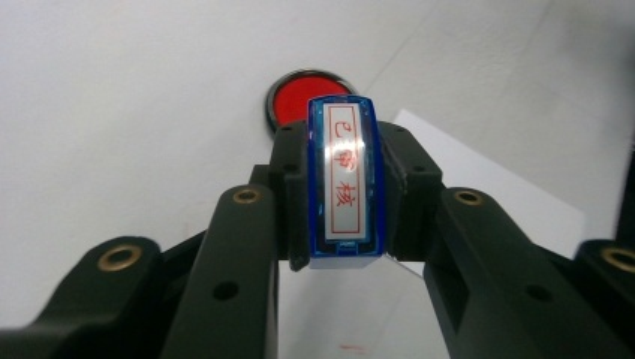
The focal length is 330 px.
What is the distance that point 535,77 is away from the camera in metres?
0.280

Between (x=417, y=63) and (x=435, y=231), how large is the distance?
21.9 cm

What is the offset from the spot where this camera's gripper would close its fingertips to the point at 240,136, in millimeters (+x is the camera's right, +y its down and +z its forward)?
(-56, -24, 110)

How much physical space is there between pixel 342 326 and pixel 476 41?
267mm

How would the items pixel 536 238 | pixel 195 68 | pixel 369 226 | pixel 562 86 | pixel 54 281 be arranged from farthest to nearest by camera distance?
pixel 562 86, pixel 195 68, pixel 536 238, pixel 54 281, pixel 369 226

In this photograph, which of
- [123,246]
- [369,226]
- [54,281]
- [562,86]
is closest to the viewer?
[123,246]

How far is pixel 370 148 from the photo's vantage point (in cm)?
10.0

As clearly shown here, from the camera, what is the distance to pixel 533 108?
0.265 m

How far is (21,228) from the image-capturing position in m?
0.176

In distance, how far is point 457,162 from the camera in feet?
0.760

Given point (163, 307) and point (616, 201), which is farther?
point (616, 201)

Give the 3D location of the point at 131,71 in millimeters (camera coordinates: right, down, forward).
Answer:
(-132, -77, 228)

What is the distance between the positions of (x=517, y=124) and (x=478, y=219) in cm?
22.5

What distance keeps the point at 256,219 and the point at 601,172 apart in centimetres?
28.9

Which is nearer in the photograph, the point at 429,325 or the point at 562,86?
the point at 429,325

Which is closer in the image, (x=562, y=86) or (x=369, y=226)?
(x=369, y=226)

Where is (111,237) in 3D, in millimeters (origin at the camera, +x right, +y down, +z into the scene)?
(-115, 32, 180)

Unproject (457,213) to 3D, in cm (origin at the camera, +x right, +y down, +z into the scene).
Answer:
(3.2, 0.8, 7.4)

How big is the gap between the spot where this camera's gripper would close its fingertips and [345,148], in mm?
10

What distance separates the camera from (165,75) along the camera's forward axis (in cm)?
23.0

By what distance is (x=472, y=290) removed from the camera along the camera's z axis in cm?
6.3

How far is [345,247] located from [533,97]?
25.9 cm

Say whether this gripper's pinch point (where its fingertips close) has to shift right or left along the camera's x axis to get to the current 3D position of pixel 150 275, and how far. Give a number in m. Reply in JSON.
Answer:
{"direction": "left", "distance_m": 0.035}

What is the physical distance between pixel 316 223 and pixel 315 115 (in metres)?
0.035

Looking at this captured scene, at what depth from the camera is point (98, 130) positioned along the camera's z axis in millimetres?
206

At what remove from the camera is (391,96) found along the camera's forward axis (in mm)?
249

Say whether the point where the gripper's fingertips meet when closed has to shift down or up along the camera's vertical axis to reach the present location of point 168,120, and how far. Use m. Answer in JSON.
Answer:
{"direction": "up", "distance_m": 0.035}
